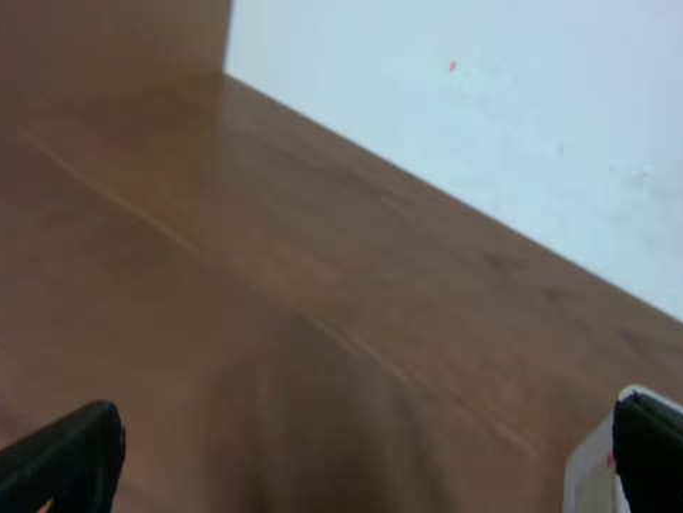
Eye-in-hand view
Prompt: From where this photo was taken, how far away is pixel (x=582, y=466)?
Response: 362mm

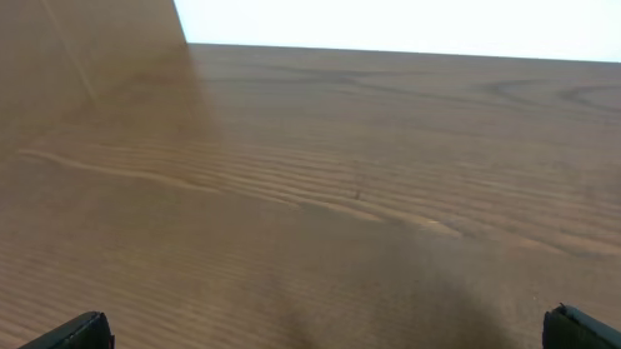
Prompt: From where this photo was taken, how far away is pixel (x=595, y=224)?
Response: 294mm

